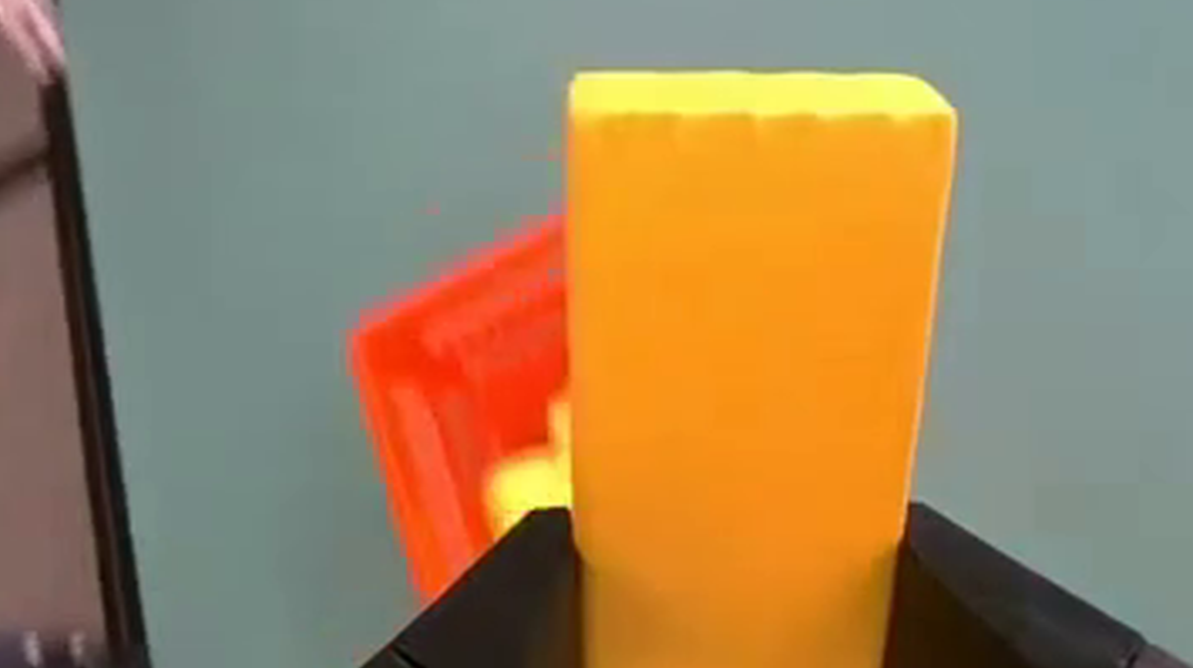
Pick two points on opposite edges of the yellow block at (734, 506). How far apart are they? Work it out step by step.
Physical size ~ 2.9 cm
Opposite edges: (576, 506), (905, 506)
Size in the image = 905 - 576 = 329 px
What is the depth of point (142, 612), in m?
0.419
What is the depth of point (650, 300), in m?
0.088
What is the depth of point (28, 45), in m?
0.512
